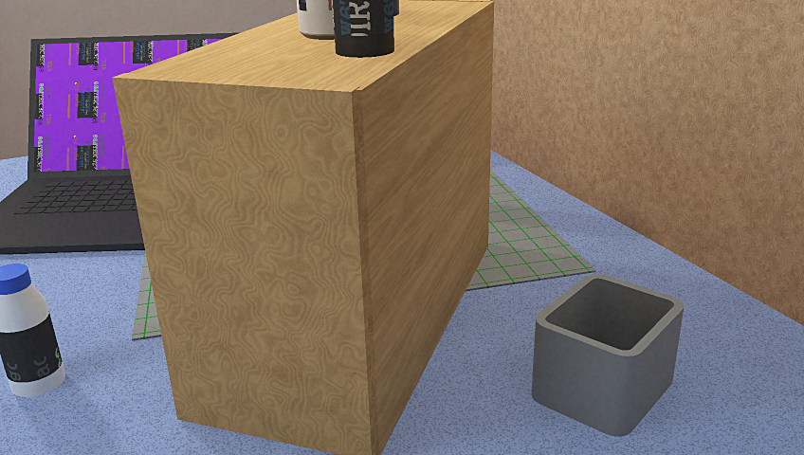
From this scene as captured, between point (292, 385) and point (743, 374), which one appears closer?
point (292, 385)

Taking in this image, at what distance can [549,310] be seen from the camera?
59.9cm

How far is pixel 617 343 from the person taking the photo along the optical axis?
0.66 m

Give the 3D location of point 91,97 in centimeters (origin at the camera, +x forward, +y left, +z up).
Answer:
(109.8, 45.9, 19.3)

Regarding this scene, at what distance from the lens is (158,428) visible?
23.32 inches

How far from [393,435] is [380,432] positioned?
32 mm

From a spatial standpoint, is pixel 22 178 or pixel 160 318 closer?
pixel 160 318

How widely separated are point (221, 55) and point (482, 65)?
287 millimetres

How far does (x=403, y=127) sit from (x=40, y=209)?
0.66 m

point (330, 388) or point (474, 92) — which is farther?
point (474, 92)

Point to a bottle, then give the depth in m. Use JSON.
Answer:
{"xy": [27, 336], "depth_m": 0.613}

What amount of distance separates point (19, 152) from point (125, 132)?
3.31 m

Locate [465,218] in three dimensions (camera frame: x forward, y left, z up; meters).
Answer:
(0.740, -0.064, 0.009)

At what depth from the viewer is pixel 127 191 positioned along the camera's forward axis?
1.03 metres

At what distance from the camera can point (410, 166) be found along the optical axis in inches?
21.45

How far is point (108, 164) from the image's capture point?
1.09 meters

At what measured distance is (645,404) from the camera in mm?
583

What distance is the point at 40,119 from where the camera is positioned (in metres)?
1.09
